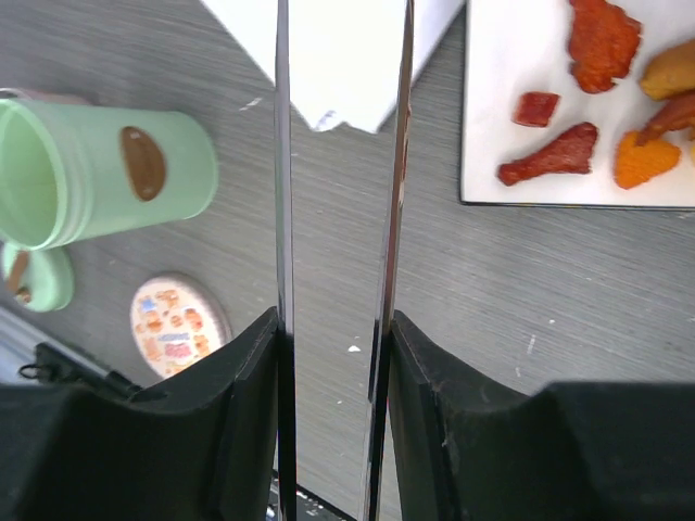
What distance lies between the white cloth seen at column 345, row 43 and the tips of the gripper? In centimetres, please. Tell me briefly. The white cloth seen at column 345, row 43 sits 25.0 centimeters from the gripper's fingertips.
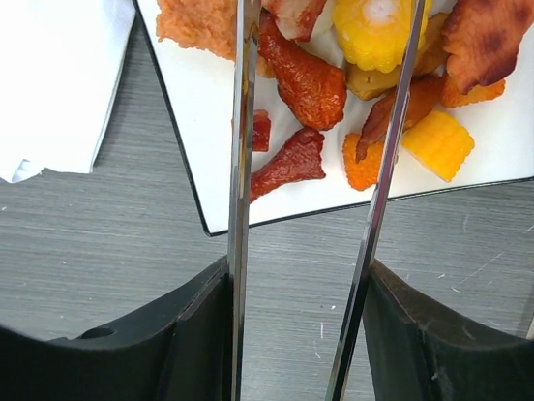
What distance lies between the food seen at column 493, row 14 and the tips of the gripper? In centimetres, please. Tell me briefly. The food seen at column 493, row 14 sits 15.2 centimeters from the gripper's fingertips.
